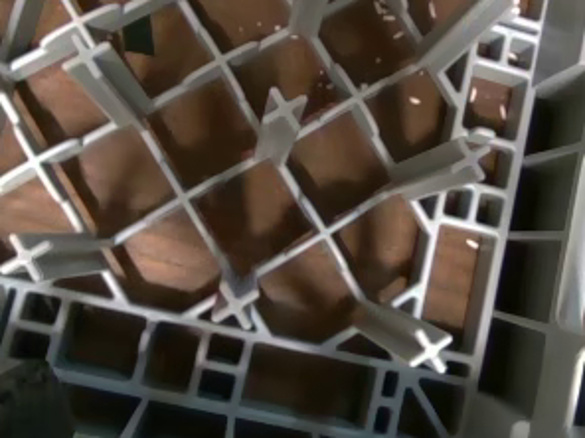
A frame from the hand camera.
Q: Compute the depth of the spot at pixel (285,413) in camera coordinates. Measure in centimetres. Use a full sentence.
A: Seen from the camera, the spot at pixel (285,413) lies at a depth of 25.7 centimetres.
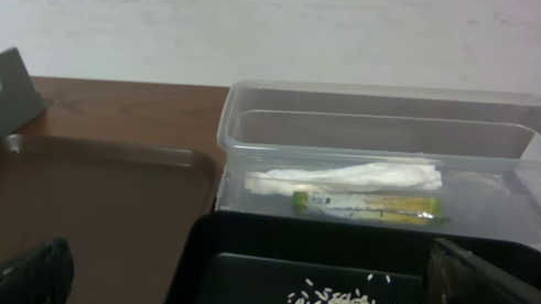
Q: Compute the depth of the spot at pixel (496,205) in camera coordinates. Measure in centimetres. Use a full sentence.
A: Seen from the camera, the spot at pixel (496,205) lies at a depth of 33.5 centimetres.
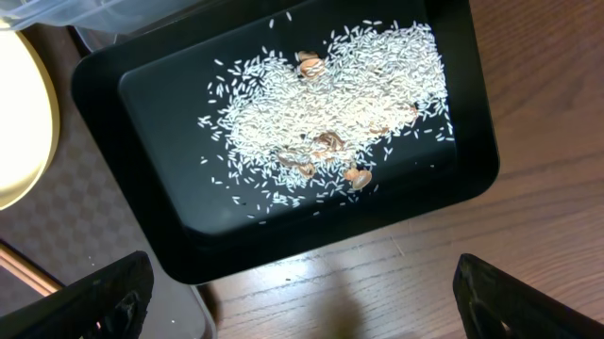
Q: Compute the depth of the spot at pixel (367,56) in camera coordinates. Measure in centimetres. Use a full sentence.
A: Seen from the camera, the spot at pixel (367,56) lies at a depth of 23.8 centimetres.
